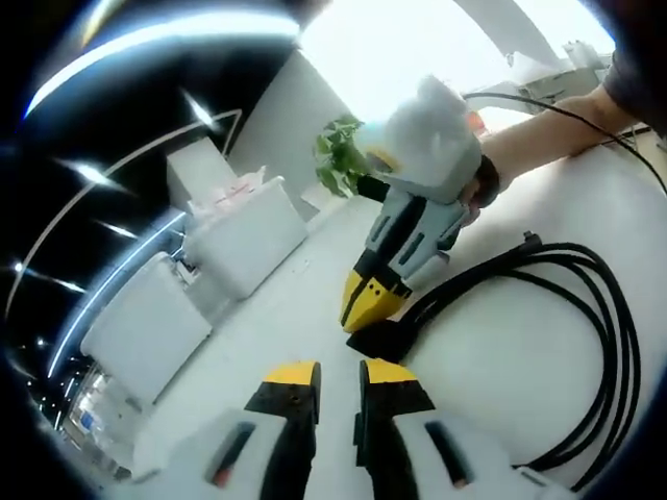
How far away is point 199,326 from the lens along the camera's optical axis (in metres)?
0.50

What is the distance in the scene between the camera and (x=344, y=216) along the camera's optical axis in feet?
2.25

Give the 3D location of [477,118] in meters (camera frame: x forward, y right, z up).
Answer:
(0.484, 0.418, 0.417)

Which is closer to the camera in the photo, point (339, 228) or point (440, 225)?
point (440, 225)

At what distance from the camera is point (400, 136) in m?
0.11

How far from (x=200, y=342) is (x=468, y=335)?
64.6cm

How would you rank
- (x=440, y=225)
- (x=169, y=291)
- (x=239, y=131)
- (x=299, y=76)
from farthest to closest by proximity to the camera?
(x=239, y=131), (x=299, y=76), (x=169, y=291), (x=440, y=225)

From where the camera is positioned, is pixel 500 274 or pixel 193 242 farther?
pixel 193 242

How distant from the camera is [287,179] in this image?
331.2cm

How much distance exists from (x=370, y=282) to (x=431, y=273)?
48 mm

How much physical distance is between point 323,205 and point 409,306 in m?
1.28

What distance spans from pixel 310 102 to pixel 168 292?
2.72 m

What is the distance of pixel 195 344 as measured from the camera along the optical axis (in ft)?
1.58

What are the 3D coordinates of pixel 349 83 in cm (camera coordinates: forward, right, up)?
(191.5, 8.9, 189.3)

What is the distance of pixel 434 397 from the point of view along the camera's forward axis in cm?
9.5

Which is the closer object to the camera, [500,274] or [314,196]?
[500,274]

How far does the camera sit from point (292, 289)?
41.0 cm

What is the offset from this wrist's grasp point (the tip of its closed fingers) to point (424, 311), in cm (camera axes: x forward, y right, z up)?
(3.0, 6.5, 0.7)

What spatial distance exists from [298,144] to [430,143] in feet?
10.29

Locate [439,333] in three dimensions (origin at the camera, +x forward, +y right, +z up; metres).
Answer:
(0.131, 0.066, -0.054)

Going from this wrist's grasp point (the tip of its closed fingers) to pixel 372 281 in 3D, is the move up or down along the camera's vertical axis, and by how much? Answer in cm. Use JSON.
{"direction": "up", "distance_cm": 2.9}

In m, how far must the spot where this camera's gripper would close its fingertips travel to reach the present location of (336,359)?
0.07

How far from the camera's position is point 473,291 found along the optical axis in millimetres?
139

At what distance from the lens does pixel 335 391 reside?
14.3 cm

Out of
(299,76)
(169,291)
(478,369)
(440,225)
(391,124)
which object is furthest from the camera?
(299,76)

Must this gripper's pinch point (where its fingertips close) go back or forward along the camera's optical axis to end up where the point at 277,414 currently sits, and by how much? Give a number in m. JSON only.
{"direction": "back", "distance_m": 0.068}

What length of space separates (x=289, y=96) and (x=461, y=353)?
10.517 feet
